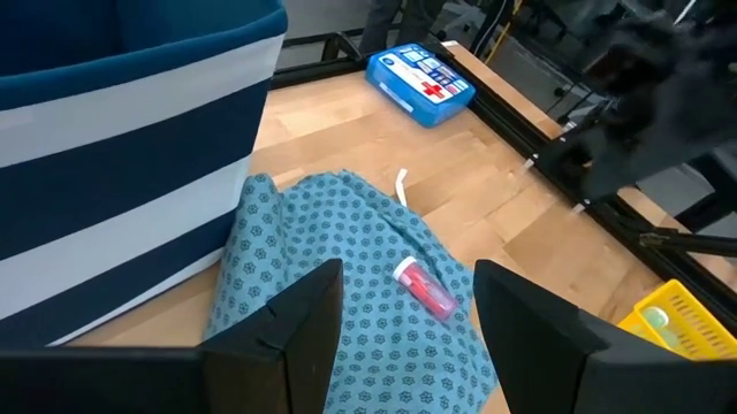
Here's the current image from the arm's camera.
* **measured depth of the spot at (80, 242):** 20 centimeters
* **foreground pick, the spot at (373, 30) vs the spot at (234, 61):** the spot at (234, 61)
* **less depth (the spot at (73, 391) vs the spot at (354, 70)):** the spot at (73, 391)
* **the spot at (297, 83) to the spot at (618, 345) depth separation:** 53 centimeters
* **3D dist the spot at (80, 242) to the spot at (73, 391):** 21 centimeters
